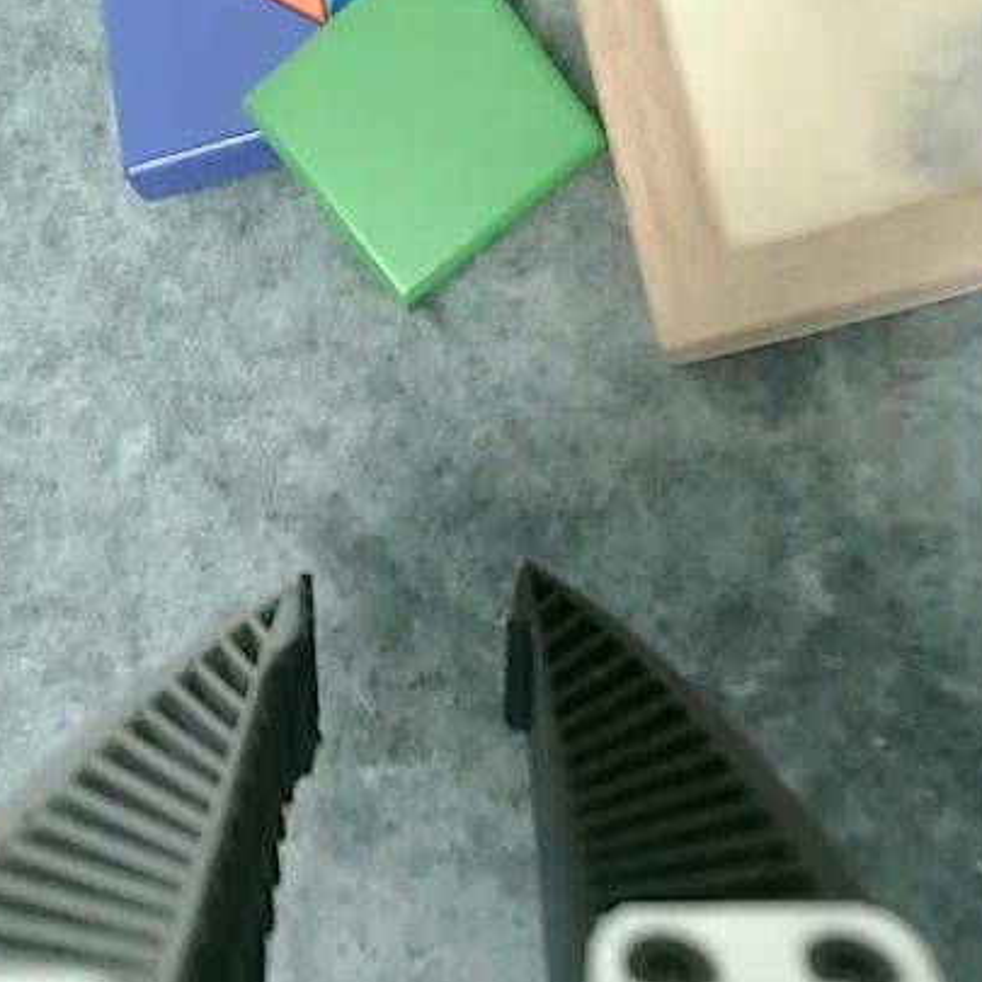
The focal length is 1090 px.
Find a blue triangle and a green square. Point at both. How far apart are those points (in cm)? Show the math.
Blue triangle: at (195, 40), depth: about 16.0 cm
Green square: at (425, 115), depth: about 14.2 cm
Gap across the image: about 3.8 cm
Depth gap = 16.0 - 14.2 = 1.8 cm
Straight-line distance = sqrt(gap across the image^2 + depth gap^2) = sqrt(3.8^2 + 1.8^2) = 4.2 cm
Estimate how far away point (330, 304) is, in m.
0.154
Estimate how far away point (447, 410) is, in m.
0.148
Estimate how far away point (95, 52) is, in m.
0.170
